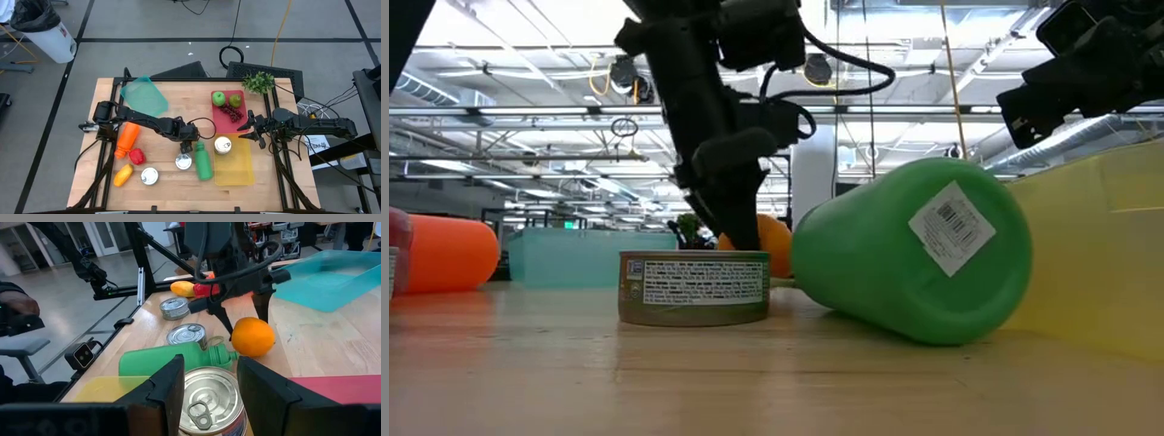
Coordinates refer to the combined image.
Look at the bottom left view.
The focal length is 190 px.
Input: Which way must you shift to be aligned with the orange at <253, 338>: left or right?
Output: right
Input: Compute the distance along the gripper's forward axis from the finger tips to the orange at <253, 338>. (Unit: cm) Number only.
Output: 19.7
